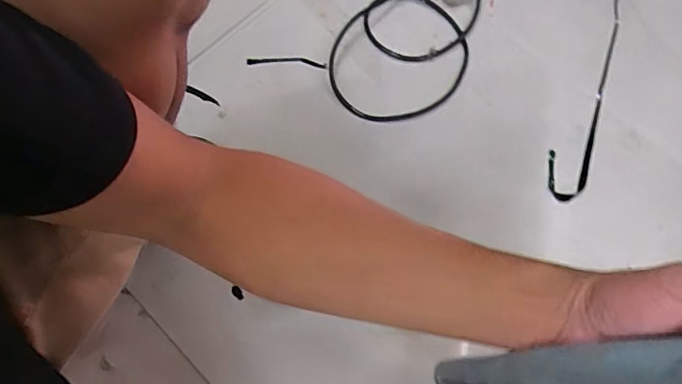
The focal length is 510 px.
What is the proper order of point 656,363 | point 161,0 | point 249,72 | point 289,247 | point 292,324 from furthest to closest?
1. point 249,72
2. point 292,324
3. point 289,247
4. point 161,0
5. point 656,363

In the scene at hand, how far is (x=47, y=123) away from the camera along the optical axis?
226 millimetres

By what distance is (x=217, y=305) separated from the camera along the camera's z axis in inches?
23.85

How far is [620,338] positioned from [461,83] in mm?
519

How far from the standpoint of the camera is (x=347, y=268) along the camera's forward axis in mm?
278

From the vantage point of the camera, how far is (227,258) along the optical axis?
0.303m

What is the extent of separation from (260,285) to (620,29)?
27.47 inches

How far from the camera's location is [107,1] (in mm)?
246

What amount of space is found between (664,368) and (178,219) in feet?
0.813

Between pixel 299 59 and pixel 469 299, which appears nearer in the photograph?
pixel 469 299

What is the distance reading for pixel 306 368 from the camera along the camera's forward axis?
0.577 m

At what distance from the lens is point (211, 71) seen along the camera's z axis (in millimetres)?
707

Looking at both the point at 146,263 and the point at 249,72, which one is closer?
the point at 146,263

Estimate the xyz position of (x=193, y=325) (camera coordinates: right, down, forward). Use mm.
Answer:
(-172, 156, 600)

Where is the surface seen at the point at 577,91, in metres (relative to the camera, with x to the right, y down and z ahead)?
(0.323, -0.137, 0.701)

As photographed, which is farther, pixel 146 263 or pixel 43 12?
pixel 146 263

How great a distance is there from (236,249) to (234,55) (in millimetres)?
489

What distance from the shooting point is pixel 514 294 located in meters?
0.279

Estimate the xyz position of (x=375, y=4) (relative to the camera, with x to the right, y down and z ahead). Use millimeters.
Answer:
(51, -274, 748)

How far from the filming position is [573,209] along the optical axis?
0.644m

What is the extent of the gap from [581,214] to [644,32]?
314mm

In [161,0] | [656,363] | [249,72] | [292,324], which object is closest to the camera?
[656,363]

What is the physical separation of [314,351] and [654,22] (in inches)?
26.55
